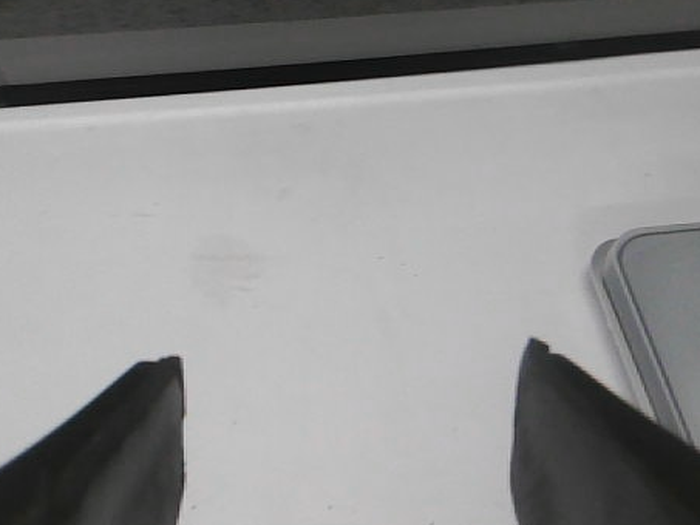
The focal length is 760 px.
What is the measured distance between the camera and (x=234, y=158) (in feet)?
1.469

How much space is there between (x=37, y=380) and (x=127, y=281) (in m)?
0.065

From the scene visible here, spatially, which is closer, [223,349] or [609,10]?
[223,349]

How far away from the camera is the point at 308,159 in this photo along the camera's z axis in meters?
0.450

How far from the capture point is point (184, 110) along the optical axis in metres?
0.465

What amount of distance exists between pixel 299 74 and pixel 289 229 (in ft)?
0.389

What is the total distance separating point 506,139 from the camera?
467mm

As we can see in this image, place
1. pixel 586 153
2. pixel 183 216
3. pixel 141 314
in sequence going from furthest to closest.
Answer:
pixel 586 153
pixel 183 216
pixel 141 314

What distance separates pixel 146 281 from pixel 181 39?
0.480ft

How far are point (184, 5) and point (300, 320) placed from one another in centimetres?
18.4

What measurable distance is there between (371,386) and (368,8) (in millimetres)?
214

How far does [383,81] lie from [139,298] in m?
0.210

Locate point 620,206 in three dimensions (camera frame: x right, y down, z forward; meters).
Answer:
(0.158, -0.033, 0.444)

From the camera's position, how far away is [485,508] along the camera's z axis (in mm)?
352

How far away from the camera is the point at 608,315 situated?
0.388 metres

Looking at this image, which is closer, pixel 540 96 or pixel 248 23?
pixel 248 23

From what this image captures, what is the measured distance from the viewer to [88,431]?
0.091 m

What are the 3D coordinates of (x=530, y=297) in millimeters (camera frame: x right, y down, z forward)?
(97, 19, 410)

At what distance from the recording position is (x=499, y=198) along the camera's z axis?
443 mm

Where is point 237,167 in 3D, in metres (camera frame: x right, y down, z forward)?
(-0.067, -0.056, 0.445)

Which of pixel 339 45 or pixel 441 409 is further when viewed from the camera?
pixel 339 45

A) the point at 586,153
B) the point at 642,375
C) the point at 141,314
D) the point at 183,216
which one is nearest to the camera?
the point at 642,375

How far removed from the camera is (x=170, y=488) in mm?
109
